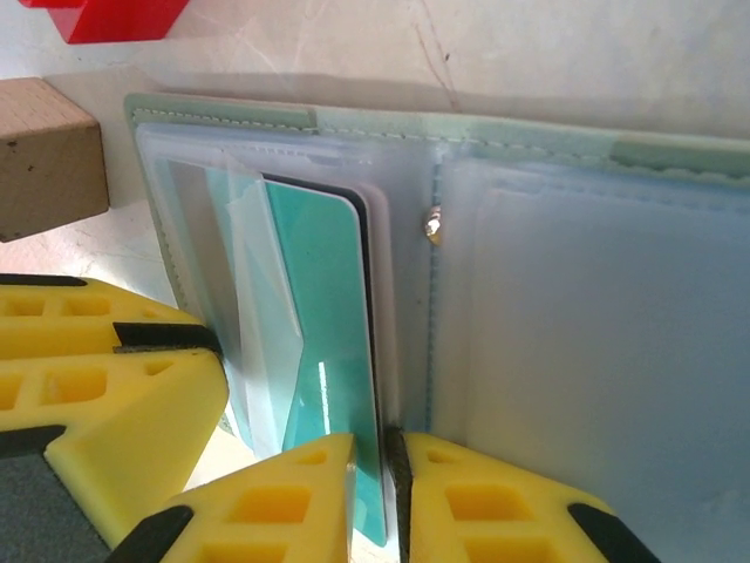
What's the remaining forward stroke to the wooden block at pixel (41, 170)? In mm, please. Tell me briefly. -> That'd be 51 millimetres.
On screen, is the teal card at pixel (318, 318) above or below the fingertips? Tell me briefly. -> The teal card at pixel (318, 318) appears above the fingertips in the photo.
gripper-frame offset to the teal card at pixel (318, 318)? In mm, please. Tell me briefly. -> Roughly 11 millimetres to the left, 28 millimetres up and 7 millimetres forward.
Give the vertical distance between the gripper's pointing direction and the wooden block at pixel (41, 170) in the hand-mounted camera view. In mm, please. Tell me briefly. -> I'd say 46 millimetres up.
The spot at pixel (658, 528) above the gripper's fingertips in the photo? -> No.
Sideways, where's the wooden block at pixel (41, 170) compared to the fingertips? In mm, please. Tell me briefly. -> It comes to 87 millimetres to the left.
